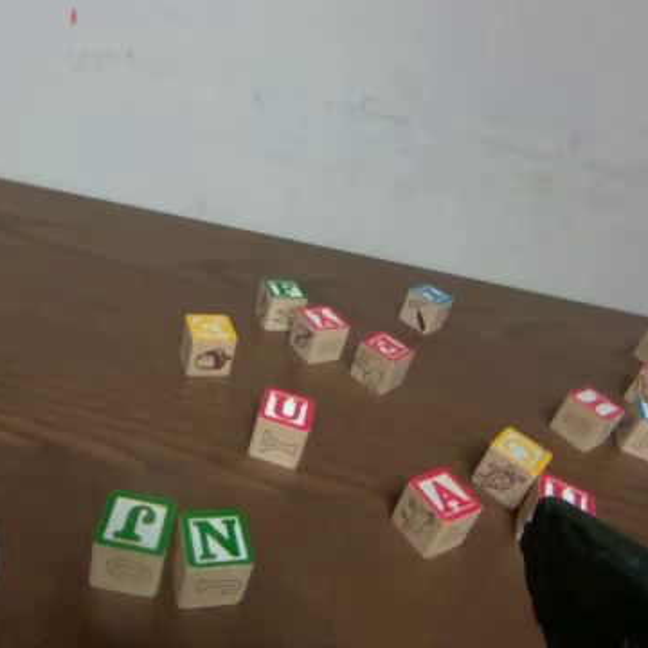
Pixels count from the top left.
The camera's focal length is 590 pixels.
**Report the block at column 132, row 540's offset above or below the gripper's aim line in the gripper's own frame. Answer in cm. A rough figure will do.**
11 cm down

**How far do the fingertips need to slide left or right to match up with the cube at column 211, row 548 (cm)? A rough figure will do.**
2 cm left

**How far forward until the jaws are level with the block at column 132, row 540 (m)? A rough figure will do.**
roughly 0.11 m

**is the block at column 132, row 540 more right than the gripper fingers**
no

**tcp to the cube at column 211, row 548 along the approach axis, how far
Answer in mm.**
roughly 109 mm

